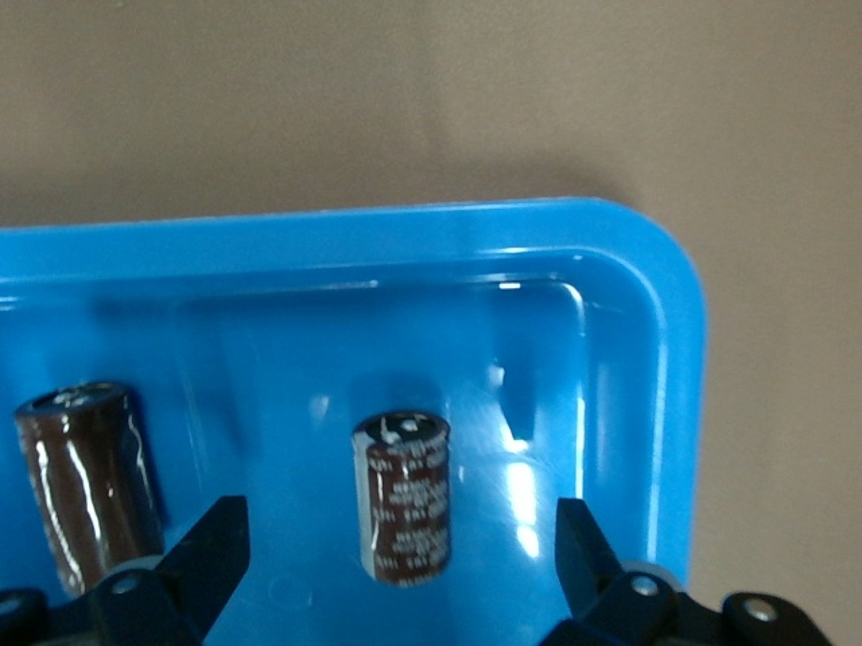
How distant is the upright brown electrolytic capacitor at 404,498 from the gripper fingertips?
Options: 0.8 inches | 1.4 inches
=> 0.8 inches
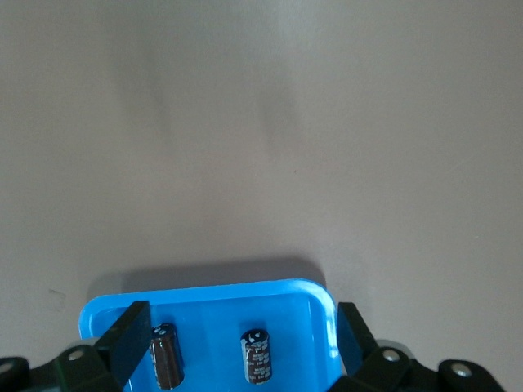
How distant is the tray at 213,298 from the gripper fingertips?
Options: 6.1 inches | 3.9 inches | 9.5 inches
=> 6.1 inches
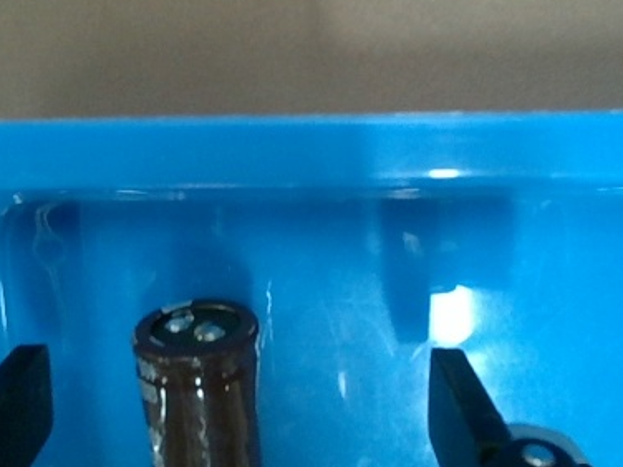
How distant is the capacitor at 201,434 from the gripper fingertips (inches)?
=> 0.9 inches
